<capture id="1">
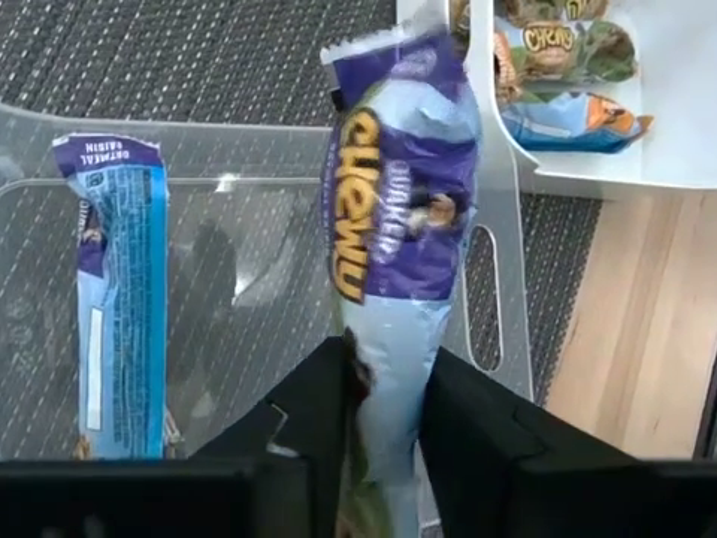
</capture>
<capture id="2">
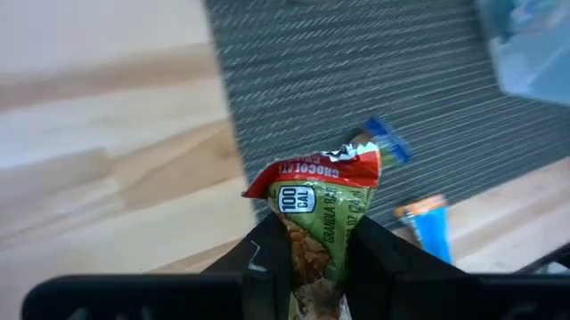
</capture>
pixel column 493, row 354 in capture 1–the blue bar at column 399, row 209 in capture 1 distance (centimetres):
20.7
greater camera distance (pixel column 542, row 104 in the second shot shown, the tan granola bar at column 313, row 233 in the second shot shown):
pixel column 542, row 104 in the second shot shown
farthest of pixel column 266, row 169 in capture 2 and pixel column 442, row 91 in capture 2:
pixel column 442, row 91 in capture 2
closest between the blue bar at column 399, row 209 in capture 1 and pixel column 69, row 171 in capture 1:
blue bar at column 399, row 209 in capture 1
